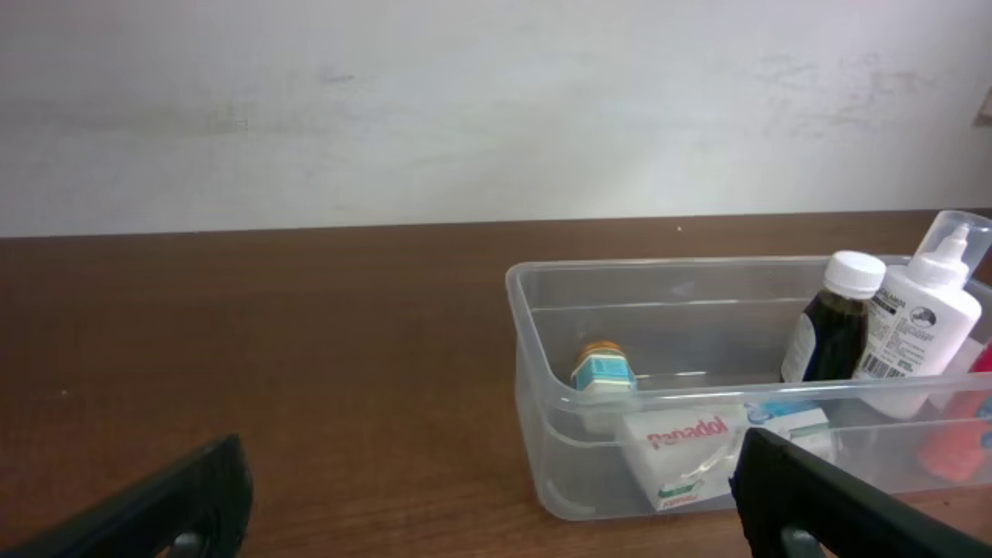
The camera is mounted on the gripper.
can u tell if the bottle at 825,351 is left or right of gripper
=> right
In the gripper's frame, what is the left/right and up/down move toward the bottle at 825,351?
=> right: 0.216 m / down: 0.114 m
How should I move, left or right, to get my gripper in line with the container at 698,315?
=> right
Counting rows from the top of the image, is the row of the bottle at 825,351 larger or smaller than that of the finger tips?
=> smaller
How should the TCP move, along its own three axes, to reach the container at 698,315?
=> right: 0.140 m / down: 0.105 m / forward: 0.235 m
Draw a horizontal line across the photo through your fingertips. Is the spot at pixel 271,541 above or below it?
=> below
